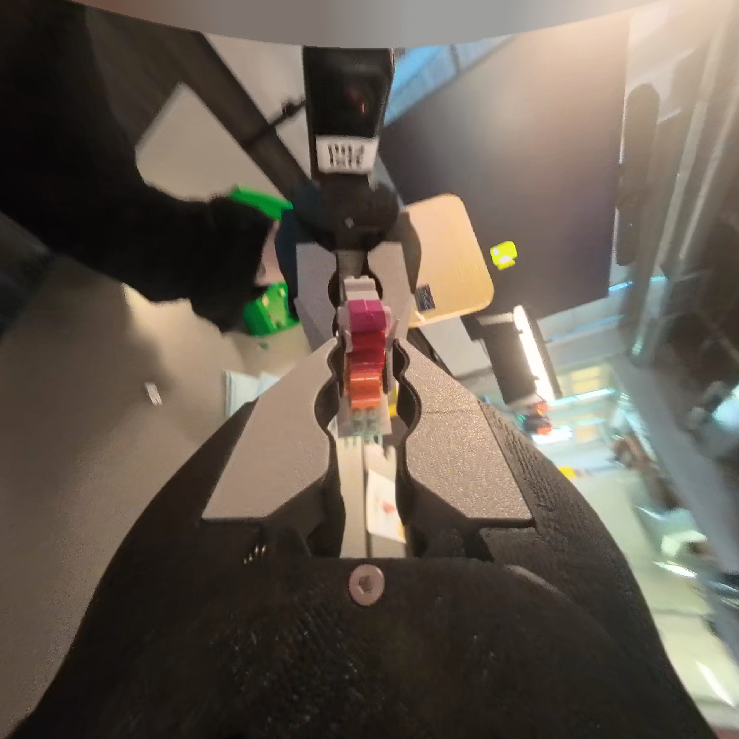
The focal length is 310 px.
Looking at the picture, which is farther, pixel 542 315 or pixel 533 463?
pixel 542 315

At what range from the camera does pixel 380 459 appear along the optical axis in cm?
77.8

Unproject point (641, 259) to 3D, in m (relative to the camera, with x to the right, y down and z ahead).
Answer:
(3.054, -1.232, 3.487)

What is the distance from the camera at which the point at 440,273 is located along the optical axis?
0.741 meters

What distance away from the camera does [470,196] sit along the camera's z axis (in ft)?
5.193

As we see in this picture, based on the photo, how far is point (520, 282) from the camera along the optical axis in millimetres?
2045

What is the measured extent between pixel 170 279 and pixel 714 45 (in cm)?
318.4

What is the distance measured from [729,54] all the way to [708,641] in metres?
6.230

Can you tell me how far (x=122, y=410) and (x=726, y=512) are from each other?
5.594m

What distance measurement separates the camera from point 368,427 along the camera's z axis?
0.178 metres

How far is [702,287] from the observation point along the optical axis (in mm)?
3020

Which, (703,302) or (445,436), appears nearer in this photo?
(445,436)

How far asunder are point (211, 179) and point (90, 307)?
35.8 centimetres

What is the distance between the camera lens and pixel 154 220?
0.286 metres

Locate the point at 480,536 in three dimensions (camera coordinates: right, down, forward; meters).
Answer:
(0.022, 0.033, 0.062)

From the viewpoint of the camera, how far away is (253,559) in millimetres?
60

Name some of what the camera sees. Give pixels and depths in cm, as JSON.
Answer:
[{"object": "magenta bricks", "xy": [366, 316], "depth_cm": 14.2}, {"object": "dark sleeve", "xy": [160, 239], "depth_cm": 28.8}]

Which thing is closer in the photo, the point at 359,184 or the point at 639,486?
the point at 359,184
